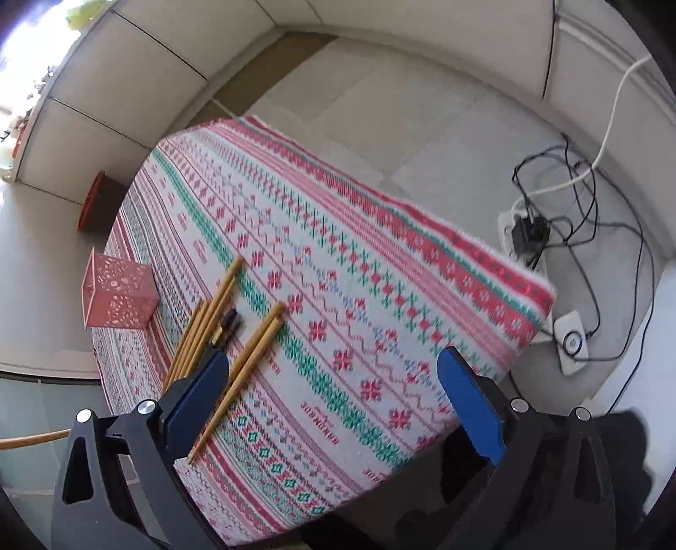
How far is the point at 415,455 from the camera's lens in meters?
0.143

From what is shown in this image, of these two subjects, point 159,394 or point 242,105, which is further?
point 242,105

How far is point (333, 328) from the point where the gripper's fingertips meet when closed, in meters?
0.052

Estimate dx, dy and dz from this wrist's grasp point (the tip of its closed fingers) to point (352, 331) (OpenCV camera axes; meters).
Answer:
(0.012, -0.002, 0.046)

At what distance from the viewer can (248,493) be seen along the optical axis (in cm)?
18.7

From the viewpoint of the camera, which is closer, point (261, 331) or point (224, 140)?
point (261, 331)

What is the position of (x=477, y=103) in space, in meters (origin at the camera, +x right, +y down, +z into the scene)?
(0.316, -0.385, 0.409)

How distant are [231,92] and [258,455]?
46.51 inches

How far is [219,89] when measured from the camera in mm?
864

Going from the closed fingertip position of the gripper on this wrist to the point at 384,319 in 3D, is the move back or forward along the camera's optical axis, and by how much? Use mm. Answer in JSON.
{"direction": "forward", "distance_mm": 38}

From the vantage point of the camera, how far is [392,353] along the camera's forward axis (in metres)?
0.161

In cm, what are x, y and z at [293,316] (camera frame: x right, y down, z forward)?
(-3.1, 2.8, 19.7)

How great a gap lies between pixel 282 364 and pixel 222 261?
11.9cm

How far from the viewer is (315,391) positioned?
178 mm

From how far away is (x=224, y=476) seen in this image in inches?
7.95

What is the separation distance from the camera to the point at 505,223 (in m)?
0.339

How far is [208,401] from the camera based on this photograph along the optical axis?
0.087 metres

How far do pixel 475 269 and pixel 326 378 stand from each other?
129mm

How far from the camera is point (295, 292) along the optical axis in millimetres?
200

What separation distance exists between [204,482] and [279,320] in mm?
242

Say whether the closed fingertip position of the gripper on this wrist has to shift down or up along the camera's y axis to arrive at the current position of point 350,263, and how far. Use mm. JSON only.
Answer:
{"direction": "up", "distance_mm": 48}

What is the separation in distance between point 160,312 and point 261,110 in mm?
711

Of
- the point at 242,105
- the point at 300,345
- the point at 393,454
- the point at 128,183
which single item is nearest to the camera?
the point at 393,454

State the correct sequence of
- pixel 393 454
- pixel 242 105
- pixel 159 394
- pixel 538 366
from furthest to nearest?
pixel 242 105, pixel 538 366, pixel 159 394, pixel 393 454

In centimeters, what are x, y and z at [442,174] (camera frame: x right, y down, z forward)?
(20.2, -19.4, 42.4)

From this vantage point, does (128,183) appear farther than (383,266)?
Yes

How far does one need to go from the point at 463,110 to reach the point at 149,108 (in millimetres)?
1139
